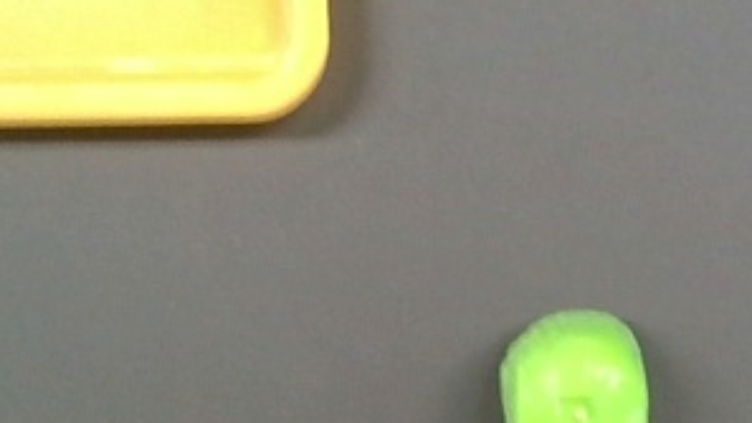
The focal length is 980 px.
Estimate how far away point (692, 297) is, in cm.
47.7
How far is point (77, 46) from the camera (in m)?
0.447
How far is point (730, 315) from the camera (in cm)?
47.9
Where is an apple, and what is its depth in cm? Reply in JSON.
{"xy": [578, 396], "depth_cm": 41.4}
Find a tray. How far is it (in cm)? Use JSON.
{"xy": [292, 31], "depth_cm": 42.7}
